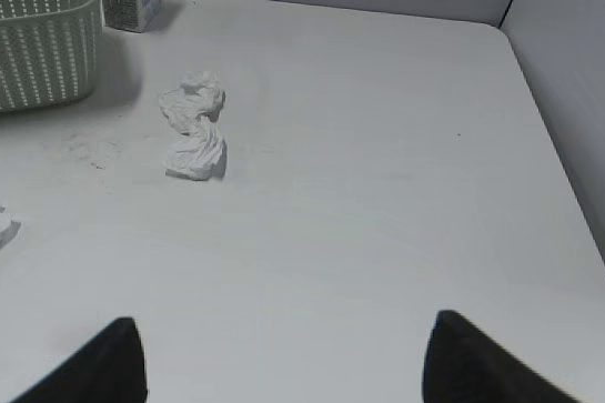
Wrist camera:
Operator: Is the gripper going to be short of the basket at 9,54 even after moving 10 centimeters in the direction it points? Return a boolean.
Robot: True
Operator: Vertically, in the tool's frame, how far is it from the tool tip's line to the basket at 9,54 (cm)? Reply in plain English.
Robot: A correction of 3.3 centimeters up.
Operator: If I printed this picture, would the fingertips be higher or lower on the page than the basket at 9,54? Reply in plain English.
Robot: In the picture, the fingertips appear lower than the basket at 9,54.
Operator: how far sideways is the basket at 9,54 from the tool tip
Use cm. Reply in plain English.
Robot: 20.4 centimeters to the left, more or less.
